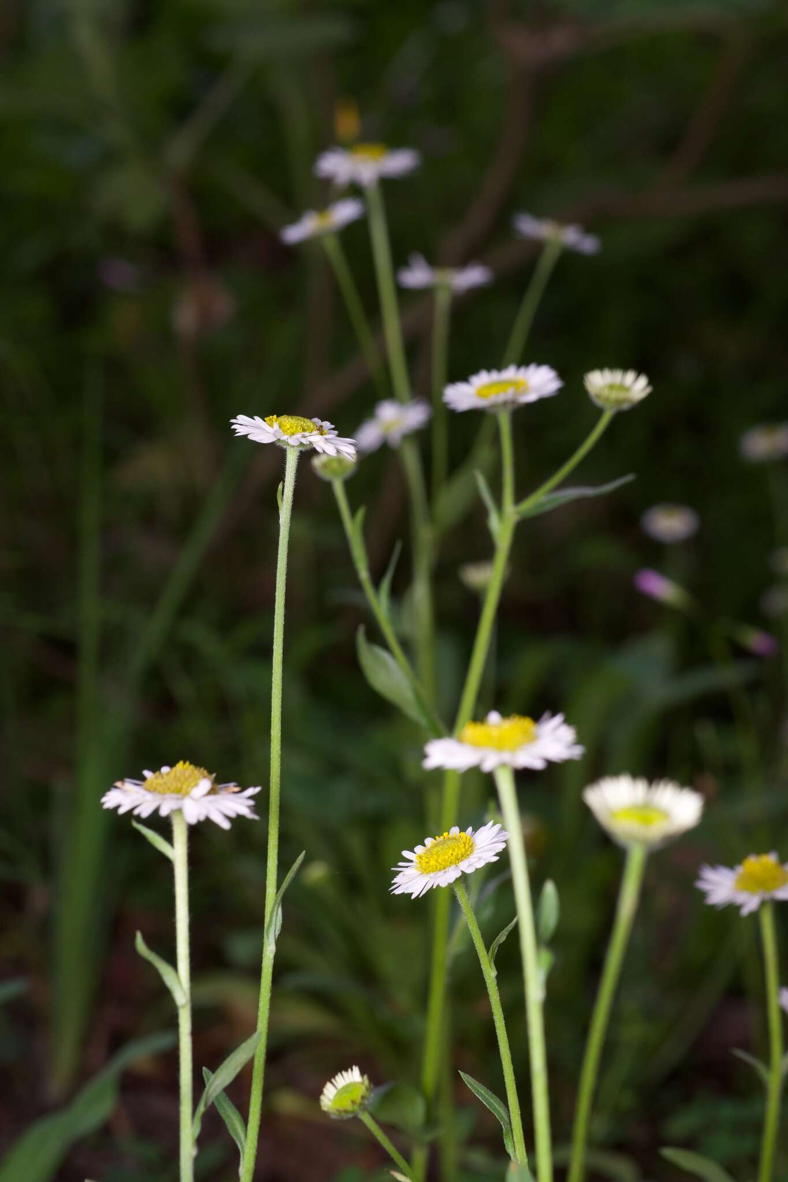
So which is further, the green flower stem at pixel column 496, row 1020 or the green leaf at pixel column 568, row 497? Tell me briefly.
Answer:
Farther: the green leaf
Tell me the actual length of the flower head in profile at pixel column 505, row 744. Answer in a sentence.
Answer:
That's around 21 mm.
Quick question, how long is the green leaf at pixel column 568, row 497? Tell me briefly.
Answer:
Looks like 23 mm.
